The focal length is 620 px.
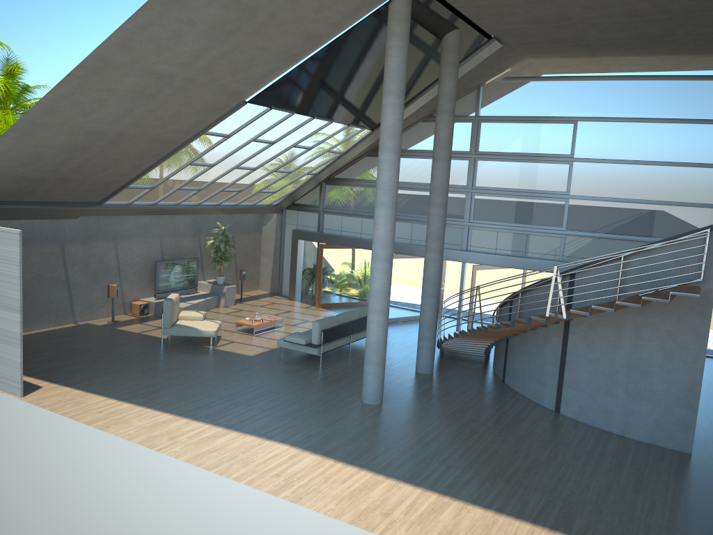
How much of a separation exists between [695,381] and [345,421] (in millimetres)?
5480

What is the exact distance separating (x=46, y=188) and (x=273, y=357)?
5710 mm

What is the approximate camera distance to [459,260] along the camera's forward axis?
16226 mm

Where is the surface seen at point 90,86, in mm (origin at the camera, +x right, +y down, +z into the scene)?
(-4003, -2733, 9305)

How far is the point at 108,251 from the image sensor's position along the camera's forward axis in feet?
51.6

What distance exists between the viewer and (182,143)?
12.6m

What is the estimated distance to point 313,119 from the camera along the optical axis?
13.7 metres

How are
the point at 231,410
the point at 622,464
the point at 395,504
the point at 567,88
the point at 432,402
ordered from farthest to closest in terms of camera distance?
the point at 567,88, the point at 432,402, the point at 231,410, the point at 622,464, the point at 395,504

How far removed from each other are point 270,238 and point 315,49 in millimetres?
10661

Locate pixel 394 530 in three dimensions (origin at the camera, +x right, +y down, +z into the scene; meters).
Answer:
(0.43, 2.96, 6.95)

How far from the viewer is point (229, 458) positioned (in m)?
8.48

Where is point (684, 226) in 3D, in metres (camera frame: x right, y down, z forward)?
(7.56, -0.94, 14.21)

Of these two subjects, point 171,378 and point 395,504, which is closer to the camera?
point 395,504

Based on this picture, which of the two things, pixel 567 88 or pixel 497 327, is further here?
pixel 567 88

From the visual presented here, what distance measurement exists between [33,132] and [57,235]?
5.03 meters

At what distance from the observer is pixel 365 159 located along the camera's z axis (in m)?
17.9

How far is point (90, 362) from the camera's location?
40.1 feet

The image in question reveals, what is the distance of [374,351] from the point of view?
35.3 feet

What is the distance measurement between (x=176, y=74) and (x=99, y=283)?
7644mm

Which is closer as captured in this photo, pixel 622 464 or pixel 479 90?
pixel 622 464

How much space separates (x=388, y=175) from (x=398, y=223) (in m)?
7.10

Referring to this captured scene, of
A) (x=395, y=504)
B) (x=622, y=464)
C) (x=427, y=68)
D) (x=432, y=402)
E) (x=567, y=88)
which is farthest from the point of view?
(x=567, y=88)

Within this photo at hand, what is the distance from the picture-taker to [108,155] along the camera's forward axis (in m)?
11.8
